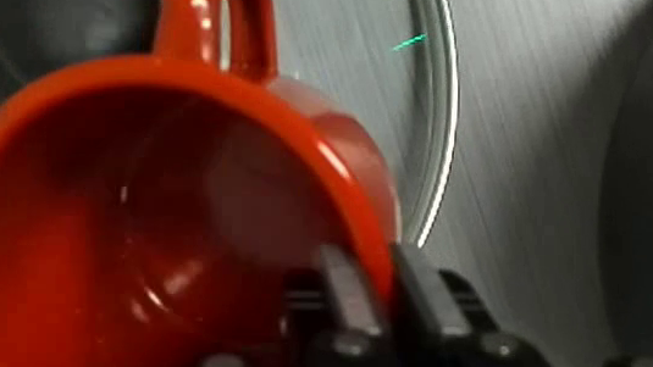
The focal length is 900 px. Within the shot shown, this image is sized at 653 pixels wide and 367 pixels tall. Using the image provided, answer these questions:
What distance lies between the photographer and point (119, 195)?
8.43 inches

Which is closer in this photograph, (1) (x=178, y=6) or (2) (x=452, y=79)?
(1) (x=178, y=6)

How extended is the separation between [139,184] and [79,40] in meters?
0.06

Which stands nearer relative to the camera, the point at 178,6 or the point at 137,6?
the point at 178,6

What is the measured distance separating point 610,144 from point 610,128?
31mm

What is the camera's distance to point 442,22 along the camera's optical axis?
31.8cm

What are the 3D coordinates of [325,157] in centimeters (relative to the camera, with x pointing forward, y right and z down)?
(15.4, -0.1, -0.4)

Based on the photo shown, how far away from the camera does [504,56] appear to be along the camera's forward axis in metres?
0.32

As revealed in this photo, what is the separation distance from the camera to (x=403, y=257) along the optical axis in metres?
0.17

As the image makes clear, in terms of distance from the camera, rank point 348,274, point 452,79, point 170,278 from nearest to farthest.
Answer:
point 348,274 → point 170,278 → point 452,79

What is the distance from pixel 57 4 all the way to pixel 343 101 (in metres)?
0.11

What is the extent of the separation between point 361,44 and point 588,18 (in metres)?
0.08

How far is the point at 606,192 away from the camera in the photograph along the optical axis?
0.28m

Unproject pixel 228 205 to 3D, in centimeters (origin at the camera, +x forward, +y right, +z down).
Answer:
(22.1, -2.4, 0.5)

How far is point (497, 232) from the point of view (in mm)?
324

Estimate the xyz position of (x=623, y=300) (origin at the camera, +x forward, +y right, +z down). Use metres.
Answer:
(0.269, 0.083, 0.034)

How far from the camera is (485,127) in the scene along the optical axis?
0.32 meters

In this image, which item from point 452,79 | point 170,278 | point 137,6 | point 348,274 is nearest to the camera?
point 348,274

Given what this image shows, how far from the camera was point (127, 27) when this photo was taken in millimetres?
248

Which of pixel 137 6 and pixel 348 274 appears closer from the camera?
pixel 348 274

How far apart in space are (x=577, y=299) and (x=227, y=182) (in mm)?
158

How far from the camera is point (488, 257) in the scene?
0.33 metres

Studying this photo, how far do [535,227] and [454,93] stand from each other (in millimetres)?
56
